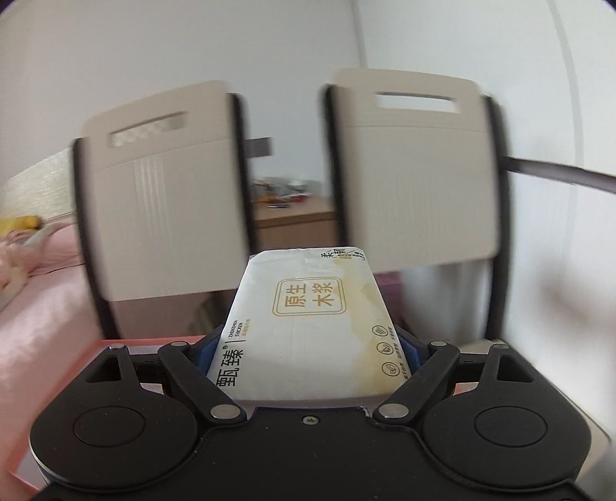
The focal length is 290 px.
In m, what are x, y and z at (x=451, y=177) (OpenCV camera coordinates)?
(0.233, -0.137, 0.429)

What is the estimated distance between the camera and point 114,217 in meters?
0.394

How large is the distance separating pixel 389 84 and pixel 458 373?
45.2 centimetres

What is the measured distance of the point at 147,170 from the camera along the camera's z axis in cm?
38.6

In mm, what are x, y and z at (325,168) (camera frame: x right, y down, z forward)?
(58, -410, 1254)

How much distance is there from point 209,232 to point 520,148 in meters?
0.565

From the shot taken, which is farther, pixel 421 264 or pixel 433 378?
pixel 421 264

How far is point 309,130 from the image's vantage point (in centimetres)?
119.3

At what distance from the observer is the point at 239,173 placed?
403 mm

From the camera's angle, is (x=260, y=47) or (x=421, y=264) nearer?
(x=421, y=264)

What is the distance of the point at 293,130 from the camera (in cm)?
118.5

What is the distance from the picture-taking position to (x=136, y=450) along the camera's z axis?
38 millimetres

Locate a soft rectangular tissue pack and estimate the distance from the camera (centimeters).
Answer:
[308, 320], 11.6 centimeters

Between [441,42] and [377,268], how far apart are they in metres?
0.620

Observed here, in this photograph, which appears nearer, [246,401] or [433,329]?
[246,401]

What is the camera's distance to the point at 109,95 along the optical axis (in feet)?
3.229

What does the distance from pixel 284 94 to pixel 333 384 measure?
1.300 m

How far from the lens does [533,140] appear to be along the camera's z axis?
0.359 meters
